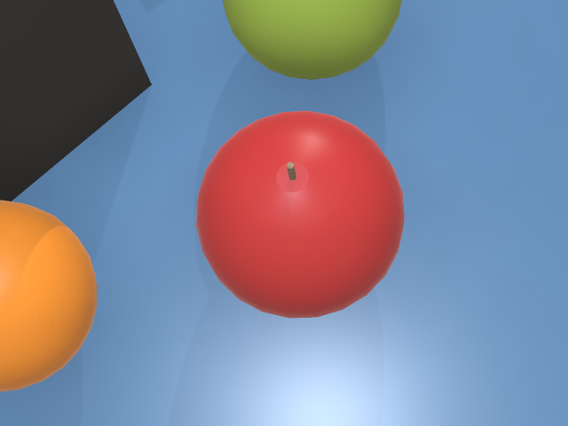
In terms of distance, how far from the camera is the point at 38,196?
41.0 cm

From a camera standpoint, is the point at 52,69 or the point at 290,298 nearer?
the point at 290,298

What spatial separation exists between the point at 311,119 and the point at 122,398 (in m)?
0.139

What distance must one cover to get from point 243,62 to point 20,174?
0.113 metres

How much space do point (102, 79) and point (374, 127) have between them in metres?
0.121

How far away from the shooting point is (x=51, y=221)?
0.351 metres

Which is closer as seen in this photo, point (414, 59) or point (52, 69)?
point (52, 69)

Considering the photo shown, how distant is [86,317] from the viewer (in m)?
0.351

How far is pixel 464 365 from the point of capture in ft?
1.204

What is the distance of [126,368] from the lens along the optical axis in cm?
37.9

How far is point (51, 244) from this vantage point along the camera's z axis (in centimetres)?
34.0

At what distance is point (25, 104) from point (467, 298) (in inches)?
7.75

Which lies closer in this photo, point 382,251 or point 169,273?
point 382,251

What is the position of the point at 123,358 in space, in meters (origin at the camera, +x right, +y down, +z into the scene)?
(-0.067, 0.060, 0.380)

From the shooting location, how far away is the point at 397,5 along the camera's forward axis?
381 mm

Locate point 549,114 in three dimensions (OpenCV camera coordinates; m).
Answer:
(0.117, -0.044, 0.403)

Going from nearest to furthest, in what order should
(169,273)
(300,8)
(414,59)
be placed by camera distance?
(300,8) < (169,273) < (414,59)

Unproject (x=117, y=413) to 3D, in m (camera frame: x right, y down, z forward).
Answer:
(-0.068, 0.082, 0.372)

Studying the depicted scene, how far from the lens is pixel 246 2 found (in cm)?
37.0

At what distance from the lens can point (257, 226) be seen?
32.1 cm

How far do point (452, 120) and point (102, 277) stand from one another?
0.168 m

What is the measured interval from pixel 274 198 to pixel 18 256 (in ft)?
0.314

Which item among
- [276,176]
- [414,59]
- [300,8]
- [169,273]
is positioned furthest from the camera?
[414,59]
